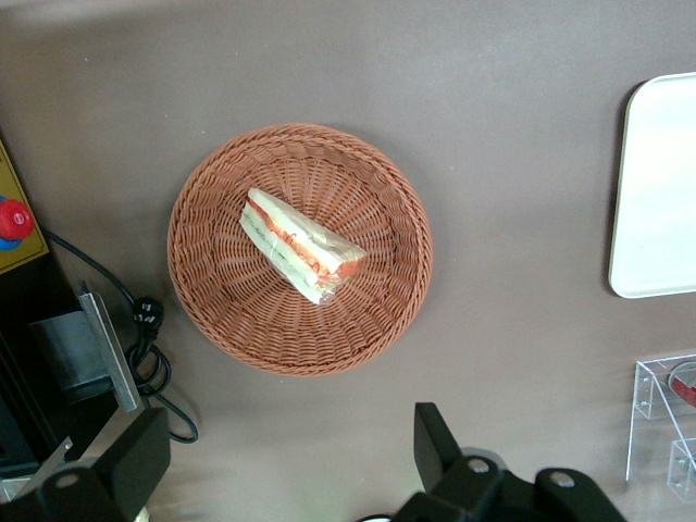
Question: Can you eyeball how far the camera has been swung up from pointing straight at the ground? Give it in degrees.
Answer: 18

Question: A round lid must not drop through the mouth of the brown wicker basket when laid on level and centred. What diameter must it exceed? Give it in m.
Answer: 0.274

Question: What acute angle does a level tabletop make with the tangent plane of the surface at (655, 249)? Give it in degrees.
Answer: 1

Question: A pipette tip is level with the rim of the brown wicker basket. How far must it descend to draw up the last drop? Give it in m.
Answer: 0.043

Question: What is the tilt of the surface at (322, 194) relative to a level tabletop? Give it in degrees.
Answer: 2

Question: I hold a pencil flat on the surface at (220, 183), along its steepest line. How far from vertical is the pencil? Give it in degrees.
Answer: 31

